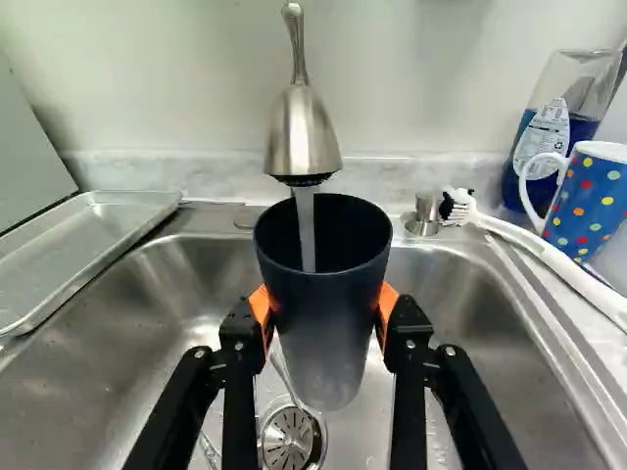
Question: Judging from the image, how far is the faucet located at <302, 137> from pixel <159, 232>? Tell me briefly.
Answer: Best guess: 37.1 cm.

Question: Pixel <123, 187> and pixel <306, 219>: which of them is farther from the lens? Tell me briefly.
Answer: Pixel <123, 187>, by depth.

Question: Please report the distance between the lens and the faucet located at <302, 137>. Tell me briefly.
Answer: The faucet located at <302, 137> sits about 13.7 cm away.

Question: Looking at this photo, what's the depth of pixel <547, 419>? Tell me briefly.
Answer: 21.1 cm or so.

